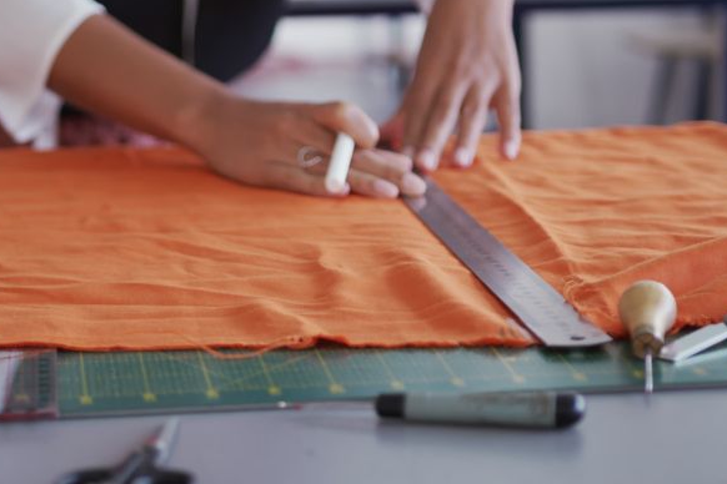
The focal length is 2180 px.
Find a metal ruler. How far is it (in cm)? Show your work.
Location: (505, 272)
Opposite edges: (419, 197), (591, 346)
Span in pixels = sqrt((591 - 419)^2 + (346 - 197)^2) = 228 px
Real span ≈ 15.3 cm
Distance = focal length * real span / span in pixels = 2180 * 15.3 / 228 = 146.3 cm
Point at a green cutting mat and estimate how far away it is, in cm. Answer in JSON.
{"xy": [482, 371], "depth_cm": 133.2}
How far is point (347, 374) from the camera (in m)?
1.328
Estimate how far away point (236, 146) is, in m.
1.729
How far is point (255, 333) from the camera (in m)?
1.376
